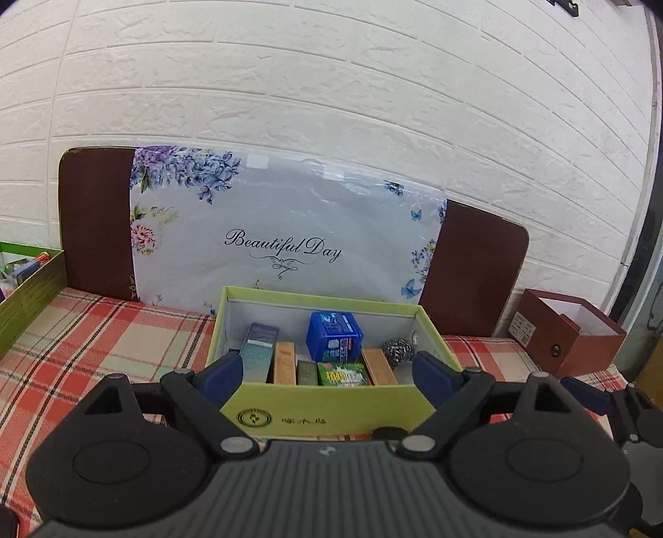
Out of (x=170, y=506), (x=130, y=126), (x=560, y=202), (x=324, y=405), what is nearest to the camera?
(x=170, y=506)

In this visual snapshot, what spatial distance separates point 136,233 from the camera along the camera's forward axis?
40.1 centimetres

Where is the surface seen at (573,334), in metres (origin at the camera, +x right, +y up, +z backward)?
(0.439, -0.096, -0.413)

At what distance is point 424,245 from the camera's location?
474mm

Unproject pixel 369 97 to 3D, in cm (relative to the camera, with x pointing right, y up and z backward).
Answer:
(6.0, 26.4, -38.7)

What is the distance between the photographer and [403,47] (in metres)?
0.353

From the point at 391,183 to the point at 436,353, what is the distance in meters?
0.249

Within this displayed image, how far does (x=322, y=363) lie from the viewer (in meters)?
0.360

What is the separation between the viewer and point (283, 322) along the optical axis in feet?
1.337

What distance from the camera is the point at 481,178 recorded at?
458 millimetres

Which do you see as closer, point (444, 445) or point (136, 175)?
point (444, 445)

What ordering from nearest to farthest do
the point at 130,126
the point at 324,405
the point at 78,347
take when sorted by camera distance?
the point at 324,405 < the point at 78,347 < the point at 130,126

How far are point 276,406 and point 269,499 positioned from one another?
24.4 cm

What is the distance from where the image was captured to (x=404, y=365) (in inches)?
15.40

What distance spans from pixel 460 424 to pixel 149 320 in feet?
1.520

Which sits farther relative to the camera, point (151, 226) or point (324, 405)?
point (151, 226)

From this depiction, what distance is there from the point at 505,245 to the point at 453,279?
0.400 ft

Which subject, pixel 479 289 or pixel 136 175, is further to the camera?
pixel 479 289

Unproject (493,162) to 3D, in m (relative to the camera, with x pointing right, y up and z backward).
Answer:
(0.286, 0.202, -0.447)

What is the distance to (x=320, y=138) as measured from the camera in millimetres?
407

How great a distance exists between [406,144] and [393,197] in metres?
0.087

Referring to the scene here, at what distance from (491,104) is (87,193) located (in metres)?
0.675

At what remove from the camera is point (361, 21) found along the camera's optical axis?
12.98 inches
